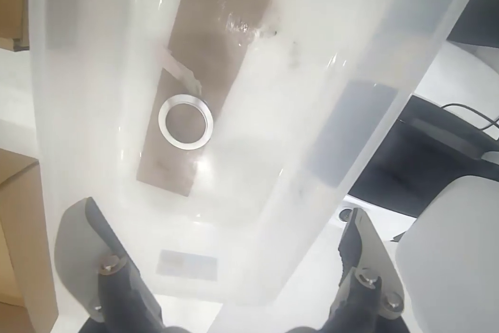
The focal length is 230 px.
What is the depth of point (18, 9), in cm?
11.7
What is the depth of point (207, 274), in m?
0.238
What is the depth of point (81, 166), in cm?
24.1
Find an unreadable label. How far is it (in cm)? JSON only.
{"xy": [188, 264], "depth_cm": 23.6}
